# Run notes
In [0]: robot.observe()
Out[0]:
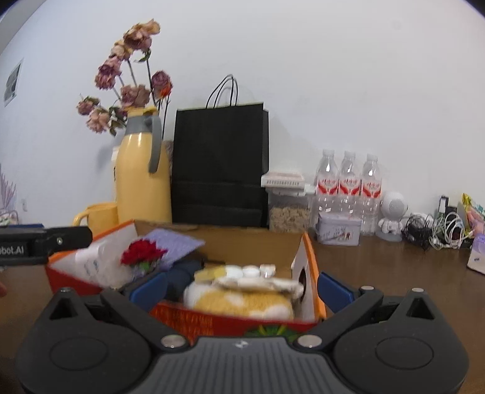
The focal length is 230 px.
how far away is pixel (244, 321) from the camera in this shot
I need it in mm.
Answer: ~158mm
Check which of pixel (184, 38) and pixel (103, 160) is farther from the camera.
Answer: Pixel (103, 160)
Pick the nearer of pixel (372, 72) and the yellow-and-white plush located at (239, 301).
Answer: The yellow-and-white plush located at (239, 301)
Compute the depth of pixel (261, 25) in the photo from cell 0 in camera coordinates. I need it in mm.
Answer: ~591mm
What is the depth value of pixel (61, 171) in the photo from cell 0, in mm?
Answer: ~894mm
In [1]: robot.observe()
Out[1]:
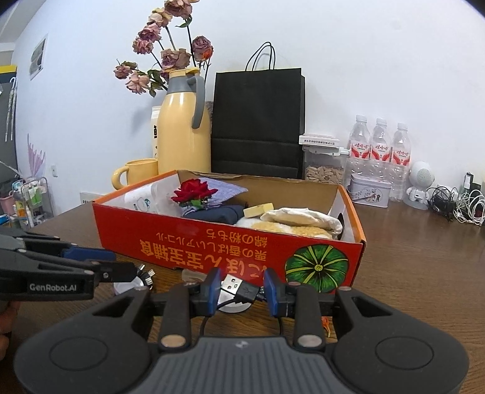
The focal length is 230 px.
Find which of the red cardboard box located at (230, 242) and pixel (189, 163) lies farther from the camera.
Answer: Pixel (189, 163)
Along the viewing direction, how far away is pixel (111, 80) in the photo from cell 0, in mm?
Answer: ~553mm
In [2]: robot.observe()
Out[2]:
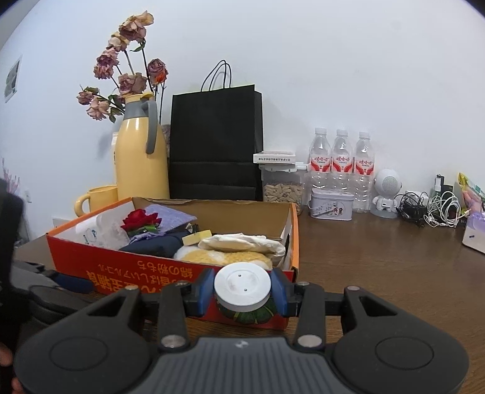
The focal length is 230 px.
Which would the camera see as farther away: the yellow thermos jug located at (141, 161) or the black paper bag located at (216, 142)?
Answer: The black paper bag
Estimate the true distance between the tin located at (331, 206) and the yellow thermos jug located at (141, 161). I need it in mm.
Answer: ~461mm
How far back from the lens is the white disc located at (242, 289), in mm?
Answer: ~123mm
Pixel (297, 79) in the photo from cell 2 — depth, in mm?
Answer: ~606mm
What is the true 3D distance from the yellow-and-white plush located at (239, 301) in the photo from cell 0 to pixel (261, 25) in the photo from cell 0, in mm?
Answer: ~757mm
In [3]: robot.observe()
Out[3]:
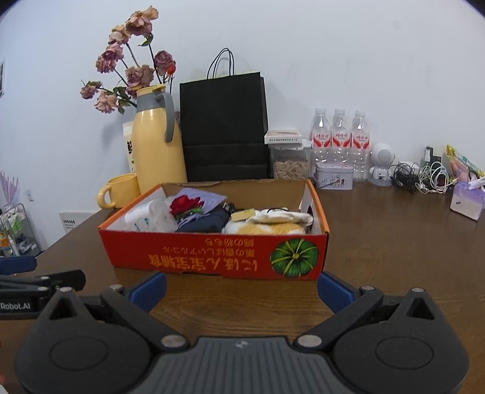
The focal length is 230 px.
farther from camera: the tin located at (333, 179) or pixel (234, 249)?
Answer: The tin located at (333, 179)
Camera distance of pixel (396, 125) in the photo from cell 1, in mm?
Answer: ~548mm
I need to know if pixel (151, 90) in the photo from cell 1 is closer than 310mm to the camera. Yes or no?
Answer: No
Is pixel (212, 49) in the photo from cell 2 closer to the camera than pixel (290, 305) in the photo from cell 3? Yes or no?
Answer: No
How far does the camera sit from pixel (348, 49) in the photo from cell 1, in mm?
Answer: ~535mm
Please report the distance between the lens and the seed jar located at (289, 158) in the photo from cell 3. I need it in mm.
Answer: ~619mm
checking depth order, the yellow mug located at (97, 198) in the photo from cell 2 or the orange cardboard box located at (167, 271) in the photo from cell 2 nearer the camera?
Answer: The orange cardboard box
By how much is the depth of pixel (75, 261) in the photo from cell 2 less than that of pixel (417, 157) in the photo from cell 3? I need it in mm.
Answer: 410mm
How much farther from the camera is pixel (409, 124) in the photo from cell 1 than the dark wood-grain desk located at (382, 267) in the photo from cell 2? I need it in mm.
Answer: 234mm
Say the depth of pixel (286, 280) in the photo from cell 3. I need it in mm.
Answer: ~280mm
